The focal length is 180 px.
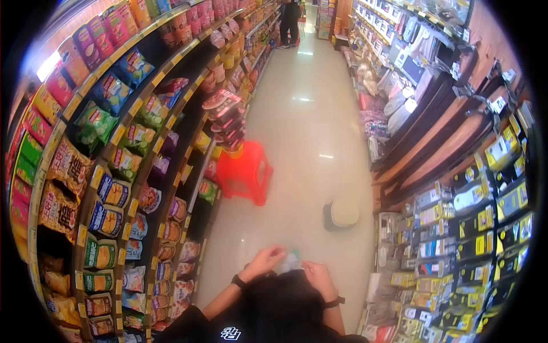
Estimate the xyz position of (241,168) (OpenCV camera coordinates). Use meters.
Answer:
(-0.227, 0.008, 1.292)

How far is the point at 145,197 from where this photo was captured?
74.1 centimetres

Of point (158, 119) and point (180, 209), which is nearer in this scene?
point (158, 119)

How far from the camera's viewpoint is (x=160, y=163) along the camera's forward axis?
911mm

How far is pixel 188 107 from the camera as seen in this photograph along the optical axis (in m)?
1.21

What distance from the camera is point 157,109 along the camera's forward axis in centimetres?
71.8

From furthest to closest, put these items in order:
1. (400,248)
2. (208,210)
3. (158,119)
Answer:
(208,210) > (400,248) > (158,119)

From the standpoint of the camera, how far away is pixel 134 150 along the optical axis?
66.2cm

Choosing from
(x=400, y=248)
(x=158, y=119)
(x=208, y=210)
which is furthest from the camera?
(x=208, y=210)

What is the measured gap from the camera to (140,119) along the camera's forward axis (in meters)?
0.67

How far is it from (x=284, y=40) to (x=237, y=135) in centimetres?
309.9

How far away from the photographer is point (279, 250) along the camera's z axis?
1.690 feet

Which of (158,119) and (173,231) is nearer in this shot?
(158,119)

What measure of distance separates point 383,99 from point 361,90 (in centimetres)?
33.3

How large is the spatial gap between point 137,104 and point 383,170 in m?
1.82

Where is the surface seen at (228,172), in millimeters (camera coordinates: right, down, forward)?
(-337, 37, 1313)

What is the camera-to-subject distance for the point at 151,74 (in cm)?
65.2

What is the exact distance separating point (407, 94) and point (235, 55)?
163.2 centimetres

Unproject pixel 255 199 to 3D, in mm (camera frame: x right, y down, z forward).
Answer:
(-142, 265, 1451)

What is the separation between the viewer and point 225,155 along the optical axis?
126.2cm

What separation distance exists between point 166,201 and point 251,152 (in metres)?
0.69

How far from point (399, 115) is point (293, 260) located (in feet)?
4.82
